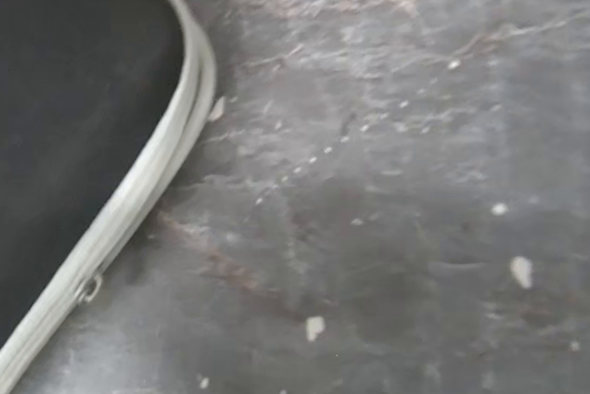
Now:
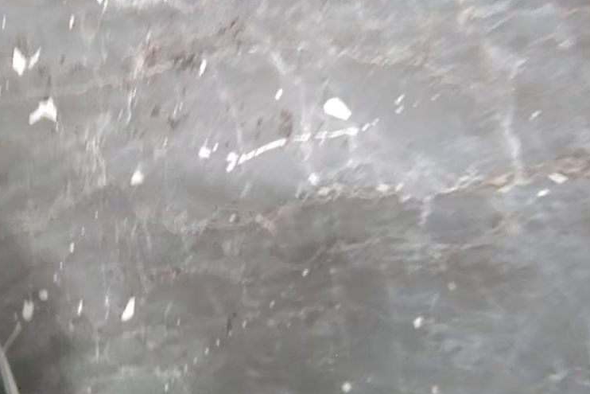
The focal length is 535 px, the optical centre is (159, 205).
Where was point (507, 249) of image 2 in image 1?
out of view
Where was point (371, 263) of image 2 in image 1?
[551, 52]
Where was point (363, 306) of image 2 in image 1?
[532, 108]
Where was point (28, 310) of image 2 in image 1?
hidden
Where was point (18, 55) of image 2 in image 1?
out of view
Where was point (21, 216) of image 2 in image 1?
out of view
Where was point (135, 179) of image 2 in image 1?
out of view
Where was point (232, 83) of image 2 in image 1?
out of view
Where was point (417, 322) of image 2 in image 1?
out of view
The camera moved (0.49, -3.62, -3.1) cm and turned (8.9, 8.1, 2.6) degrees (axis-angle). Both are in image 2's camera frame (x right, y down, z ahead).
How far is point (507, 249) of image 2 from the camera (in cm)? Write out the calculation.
In image 1: out of view, so can't triangulate
Depth by eye ≈ 17.9 cm
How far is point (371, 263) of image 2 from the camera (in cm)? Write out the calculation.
In image 1: (551, 52)
Lens distortion: small, but non-square pixels can throw off triangulation
Depth by eye ≈ 18.3 cm
